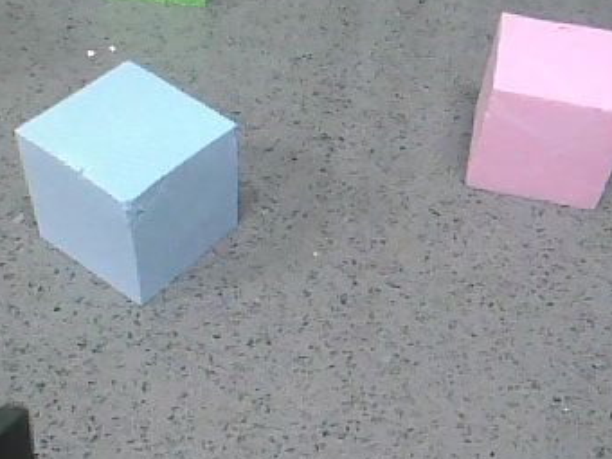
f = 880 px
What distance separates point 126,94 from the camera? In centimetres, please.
Approx. 35.7 centimetres.
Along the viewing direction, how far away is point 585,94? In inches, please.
Approx. 14.8 inches.
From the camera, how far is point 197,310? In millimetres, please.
Approx. 361 millimetres.
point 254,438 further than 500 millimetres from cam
No.
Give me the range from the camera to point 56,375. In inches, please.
Approx. 13.3 inches.
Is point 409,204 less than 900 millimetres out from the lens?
Yes.
